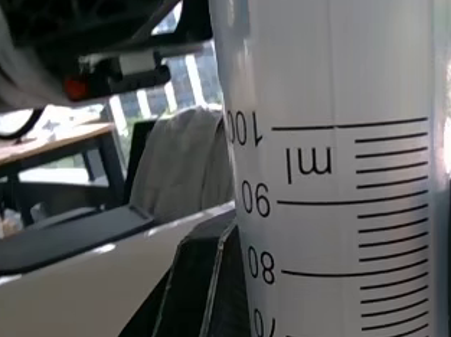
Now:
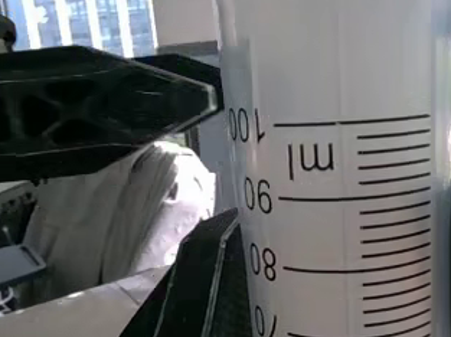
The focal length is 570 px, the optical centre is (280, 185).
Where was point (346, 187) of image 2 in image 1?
moved
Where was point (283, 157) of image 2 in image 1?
moved
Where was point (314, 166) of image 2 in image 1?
moved
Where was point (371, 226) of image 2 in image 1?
moved
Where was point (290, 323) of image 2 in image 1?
moved
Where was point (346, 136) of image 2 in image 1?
moved
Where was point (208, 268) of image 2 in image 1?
on the gripper
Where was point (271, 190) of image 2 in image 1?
moved
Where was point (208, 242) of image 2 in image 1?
on the gripper
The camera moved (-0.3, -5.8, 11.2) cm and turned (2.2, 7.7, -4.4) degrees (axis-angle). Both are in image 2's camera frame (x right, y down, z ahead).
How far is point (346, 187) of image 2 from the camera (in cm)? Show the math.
Match in image 1: it moved, so can't triangulate
Estimated depth ≈ 7.3 cm
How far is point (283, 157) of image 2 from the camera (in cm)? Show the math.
Match in image 1: it moved, so can't triangulate
Estimated depth ≈ 7.5 cm
